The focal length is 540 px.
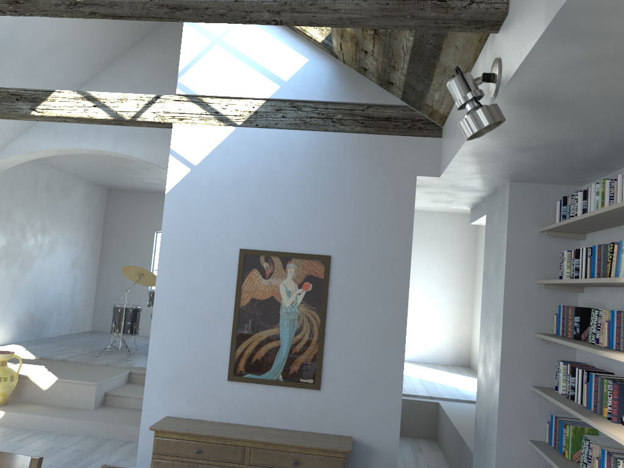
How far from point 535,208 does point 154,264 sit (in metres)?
8.61

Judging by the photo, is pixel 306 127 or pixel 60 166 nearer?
pixel 306 127

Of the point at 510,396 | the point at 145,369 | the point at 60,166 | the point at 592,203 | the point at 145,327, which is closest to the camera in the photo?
the point at 592,203

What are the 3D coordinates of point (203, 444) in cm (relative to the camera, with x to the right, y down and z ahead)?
(-78, 152, 391)

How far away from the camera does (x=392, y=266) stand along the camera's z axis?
424cm

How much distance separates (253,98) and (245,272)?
57.1 inches

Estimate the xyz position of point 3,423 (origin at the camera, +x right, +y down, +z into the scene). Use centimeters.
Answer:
(-341, 209, 598)

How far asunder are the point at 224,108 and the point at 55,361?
505 centimetres

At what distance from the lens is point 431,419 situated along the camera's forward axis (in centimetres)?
689

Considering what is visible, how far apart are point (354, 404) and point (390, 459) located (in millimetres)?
482

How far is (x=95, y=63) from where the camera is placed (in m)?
5.81

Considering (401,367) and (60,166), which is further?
(60,166)

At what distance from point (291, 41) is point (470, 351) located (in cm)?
763

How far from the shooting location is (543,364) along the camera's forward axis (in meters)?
4.06

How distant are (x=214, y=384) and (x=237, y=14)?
9.32 ft

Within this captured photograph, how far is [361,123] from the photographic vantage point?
14.4 ft

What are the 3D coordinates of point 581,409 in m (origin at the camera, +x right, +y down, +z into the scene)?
(1.65, 1.07, 3.31)

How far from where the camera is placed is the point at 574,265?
12.2ft

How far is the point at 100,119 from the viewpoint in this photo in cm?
464

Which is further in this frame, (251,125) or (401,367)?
(251,125)

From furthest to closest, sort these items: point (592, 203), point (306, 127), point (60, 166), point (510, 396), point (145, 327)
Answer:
point (145, 327)
point (60, 166)
point (306, 127)
point (510, 396)
point (592, 203)

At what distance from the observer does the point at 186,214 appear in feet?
14.5

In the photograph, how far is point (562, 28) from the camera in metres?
1.80
